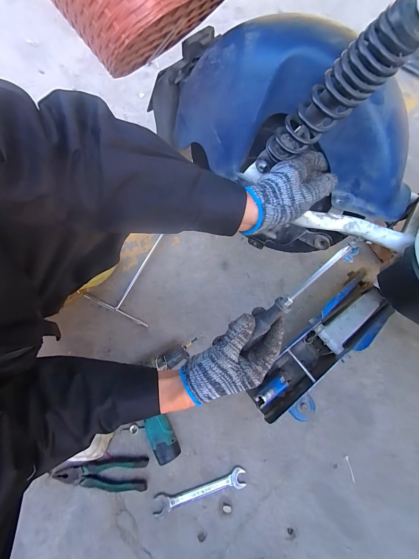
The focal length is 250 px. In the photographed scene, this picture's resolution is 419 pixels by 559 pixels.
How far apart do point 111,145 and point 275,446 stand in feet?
1.991

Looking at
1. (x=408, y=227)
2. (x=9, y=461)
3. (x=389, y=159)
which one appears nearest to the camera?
(x=9, y=461)

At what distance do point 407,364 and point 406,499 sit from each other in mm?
252

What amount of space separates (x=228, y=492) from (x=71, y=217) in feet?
1.928

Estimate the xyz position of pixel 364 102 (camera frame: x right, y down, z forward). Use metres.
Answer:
(0.175, -0.200, 0.278)

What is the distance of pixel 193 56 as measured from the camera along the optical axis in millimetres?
381

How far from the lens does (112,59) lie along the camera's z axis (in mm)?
322

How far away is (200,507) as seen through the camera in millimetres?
513

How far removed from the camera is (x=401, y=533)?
45.7 cm

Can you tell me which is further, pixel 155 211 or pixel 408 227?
pixel 408 227

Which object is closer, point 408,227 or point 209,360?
point 209,360

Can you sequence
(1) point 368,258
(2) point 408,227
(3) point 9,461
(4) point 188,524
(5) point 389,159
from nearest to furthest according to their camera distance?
(3) point 9,461
(5) point 389,159
(2) point 408,227
(4) point 188,524
(1) point 368,258

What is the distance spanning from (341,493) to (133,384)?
0.471 m

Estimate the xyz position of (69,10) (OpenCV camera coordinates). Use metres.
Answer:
(-0.165, -0.319, 0.300)

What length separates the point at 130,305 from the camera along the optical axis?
65.7 cm

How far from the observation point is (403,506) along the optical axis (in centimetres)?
46.6

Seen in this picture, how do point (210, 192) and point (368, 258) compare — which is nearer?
point (210, 192)

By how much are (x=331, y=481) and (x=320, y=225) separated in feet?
1.630

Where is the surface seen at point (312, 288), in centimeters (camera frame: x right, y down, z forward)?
(27.1, 2.3, 65.6)

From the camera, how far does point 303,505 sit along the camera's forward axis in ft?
1.619

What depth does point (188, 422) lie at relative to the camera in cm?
57.3

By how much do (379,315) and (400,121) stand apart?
35.2 cm

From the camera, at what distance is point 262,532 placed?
48.3 centimetres
